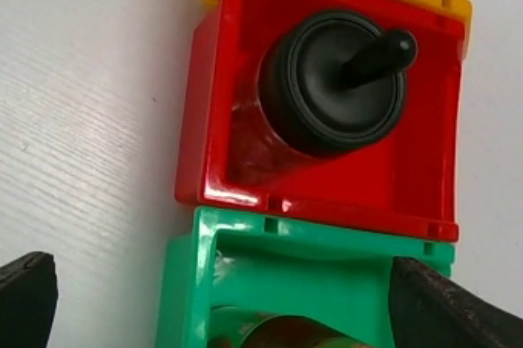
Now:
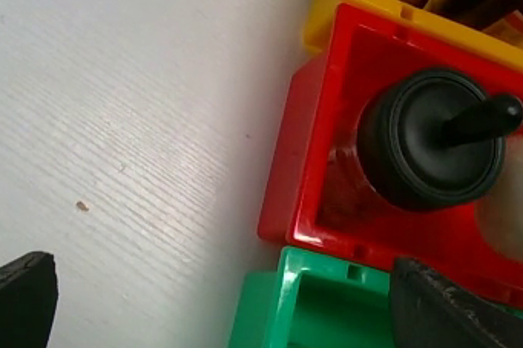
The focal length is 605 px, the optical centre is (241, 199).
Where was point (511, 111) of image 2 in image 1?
[403, 45]
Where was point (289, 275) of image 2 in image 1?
[205, 235]
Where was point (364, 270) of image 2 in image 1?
[280, 221]
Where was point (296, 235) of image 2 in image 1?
[207, 194]
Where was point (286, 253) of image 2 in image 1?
[199, 213]
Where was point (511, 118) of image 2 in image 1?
[403, 53]
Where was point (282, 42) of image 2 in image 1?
out of view
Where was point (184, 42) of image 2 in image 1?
[75, 7]
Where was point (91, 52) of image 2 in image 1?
out of view
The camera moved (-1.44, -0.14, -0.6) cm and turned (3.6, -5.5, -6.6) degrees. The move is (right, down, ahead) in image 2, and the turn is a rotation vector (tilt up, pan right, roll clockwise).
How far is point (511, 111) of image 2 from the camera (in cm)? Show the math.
Same point in image 1: (403, 45)
Lens distortion: small
With the camera's turn undone = (403, 45) rotated by (-3.6, 5.5, 6.6) degrees = (479, 104)
Shift in x = 479 - 511 = -32 px
Pixels from centre = 479 - 241 = 238 px
Depth = (focal length * move right - pixels from centre * move ahead) / shift = (605 * (-1.44) - 238 * (-0.6)) / (-32) = (-871.2 - (-142.8)) / (-32) = -728.4 / (-32) = 22.8 cm
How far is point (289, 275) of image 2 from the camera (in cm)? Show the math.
Same point in image 1: (205, 235)
Lens distortion: small
With the camera's turn undone = (205, 235) rotated by (-3.6, 5.5, 6.6) degrees = (257, 272)
Shift in x = 257 - 289 = -32 px
Pixels from centre = 257 - 241 = 16 px
Depth = (focal length * move right - pixels from centre * move ahead) / shift = (605 * (-1.44) - 16 * (-0.6)) / (-32) = (-871.2 - (-9.6)) / (-32) = -861.6 / (-32) = 26.9 cm
